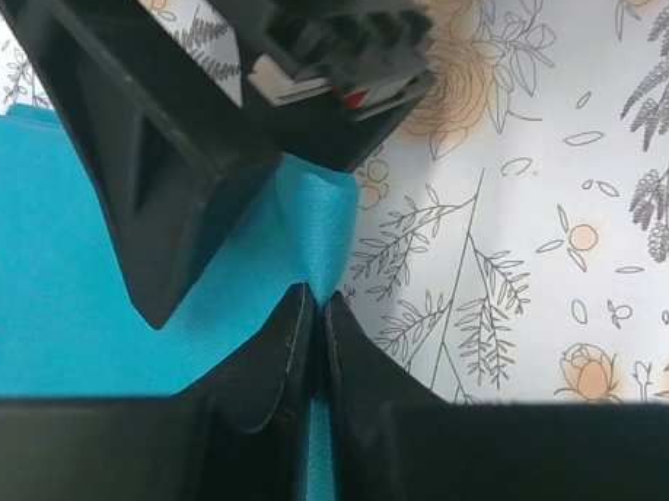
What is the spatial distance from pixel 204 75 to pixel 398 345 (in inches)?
4.96

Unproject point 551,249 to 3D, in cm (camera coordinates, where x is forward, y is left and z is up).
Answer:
(20.2, -7.6, 0.0)

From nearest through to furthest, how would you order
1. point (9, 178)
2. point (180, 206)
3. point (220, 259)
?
point (180, 206) → point (220, 259) → point (9, 178)

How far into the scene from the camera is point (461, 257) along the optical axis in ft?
0.680

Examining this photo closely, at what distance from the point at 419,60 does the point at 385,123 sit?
29 mm

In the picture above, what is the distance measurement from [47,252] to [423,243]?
0.472ft

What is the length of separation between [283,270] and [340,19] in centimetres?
6.4

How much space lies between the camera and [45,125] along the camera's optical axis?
22.0 centimetres

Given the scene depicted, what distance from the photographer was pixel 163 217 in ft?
0.456

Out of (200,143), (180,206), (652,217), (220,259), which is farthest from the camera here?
(652,217)

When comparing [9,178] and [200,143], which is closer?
[200,143]

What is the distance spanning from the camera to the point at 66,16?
4.32 inches

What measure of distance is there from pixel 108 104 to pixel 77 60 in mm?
13

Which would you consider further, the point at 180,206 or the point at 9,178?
the point at 9,178

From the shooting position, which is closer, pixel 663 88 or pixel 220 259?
pixel 220 259

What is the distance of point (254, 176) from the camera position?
11.7 centimetres

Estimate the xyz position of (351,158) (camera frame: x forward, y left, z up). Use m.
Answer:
(0.186, -0.006, 0.030)

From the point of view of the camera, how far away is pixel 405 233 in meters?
0.211

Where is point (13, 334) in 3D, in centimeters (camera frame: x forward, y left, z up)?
(22.1, 12.6, -3.3)

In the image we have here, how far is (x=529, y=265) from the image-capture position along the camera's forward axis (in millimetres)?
203

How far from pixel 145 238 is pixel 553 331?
0.458 feet

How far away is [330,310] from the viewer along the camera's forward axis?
12.3cm

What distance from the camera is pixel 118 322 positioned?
0.205 m
